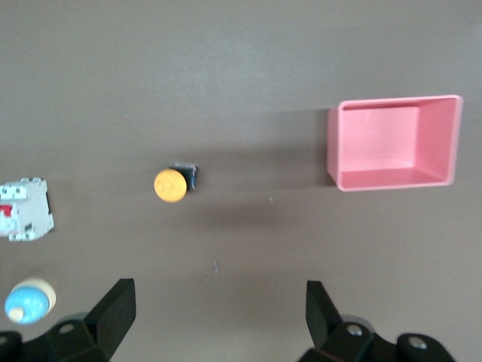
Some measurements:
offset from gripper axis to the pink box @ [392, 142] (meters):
right 0.230 / up 0.086
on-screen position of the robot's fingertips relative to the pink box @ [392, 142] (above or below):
below
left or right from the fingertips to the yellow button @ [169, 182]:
left
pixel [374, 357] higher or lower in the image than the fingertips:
lower
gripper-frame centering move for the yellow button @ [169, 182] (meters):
left 0.074 / up 0.037
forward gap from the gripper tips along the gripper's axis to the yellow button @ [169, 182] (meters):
0.189
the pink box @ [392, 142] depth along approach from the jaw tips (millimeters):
264
